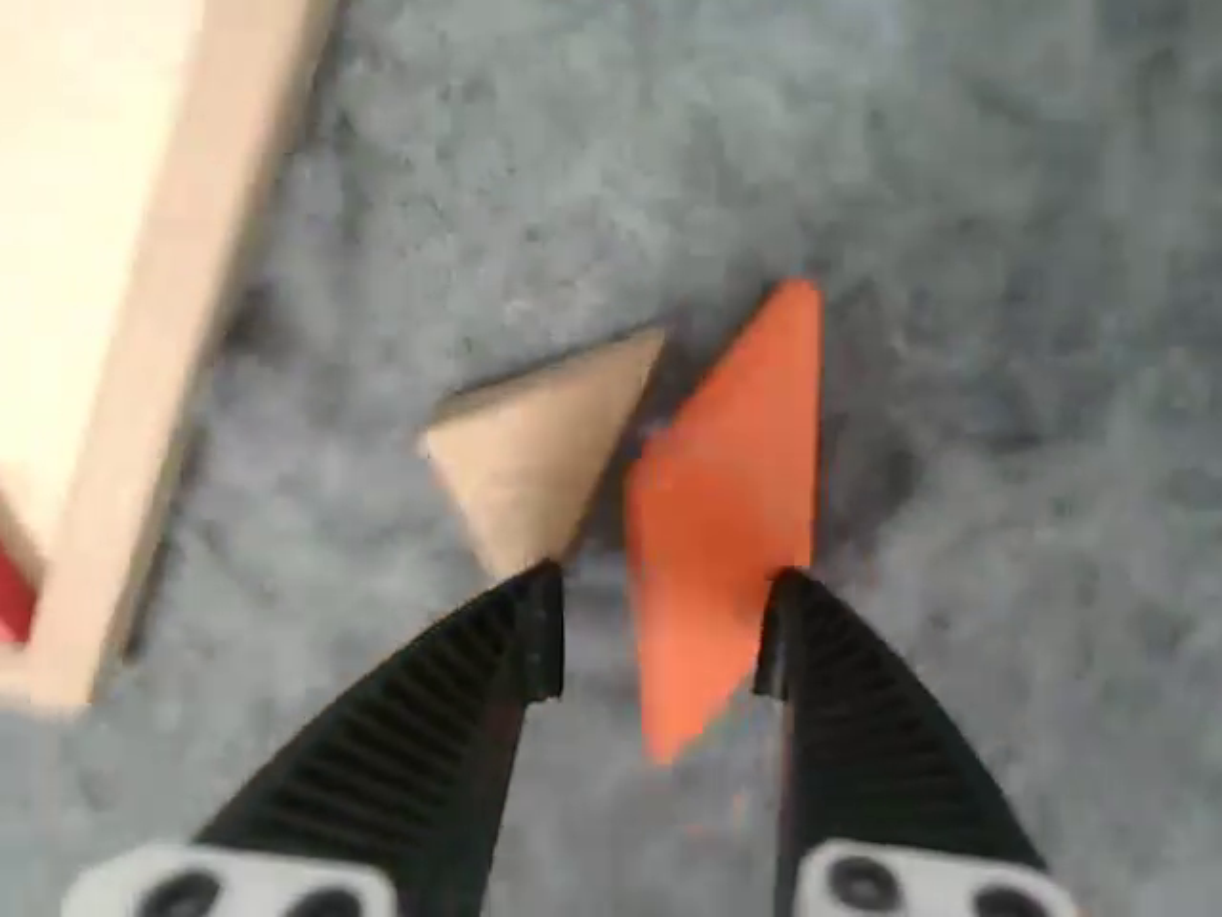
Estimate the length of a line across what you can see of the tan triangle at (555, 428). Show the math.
Real span ~ 2.1 cm
Edges: (534, 369), (586, 513)
Span in pixels = sqrt((586 - 534)**2 + (513 - 369)**2) = 153 px
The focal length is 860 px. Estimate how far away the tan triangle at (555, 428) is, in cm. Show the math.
Distance from the camera = focal length * real span / span in pixels = 860 * 2.1 / 153 = 11.8 cm
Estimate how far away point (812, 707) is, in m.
0.096
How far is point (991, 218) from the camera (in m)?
0.107
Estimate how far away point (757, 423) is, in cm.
11.1
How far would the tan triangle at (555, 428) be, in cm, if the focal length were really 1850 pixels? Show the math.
Distance from the camera = focal length * real span / span in pixels = 1850 * 2.1 / 153 = 25.4 cm
